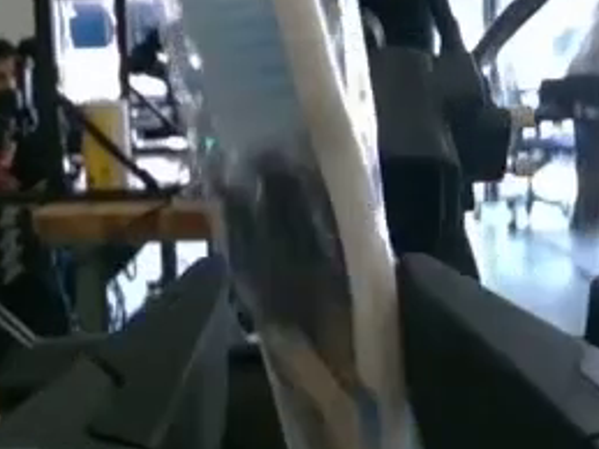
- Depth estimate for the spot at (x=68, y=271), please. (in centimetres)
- Approx. 163.9 centimetres
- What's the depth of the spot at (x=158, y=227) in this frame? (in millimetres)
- Approx. 1479 millimetres
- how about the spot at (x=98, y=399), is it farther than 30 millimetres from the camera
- Yes
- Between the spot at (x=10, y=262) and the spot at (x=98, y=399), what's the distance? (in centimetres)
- Approx. 166.8 centimetres
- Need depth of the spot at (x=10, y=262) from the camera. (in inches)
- Approx. 63.6 inches
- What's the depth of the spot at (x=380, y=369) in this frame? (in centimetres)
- Approx. 10.1 centimetres
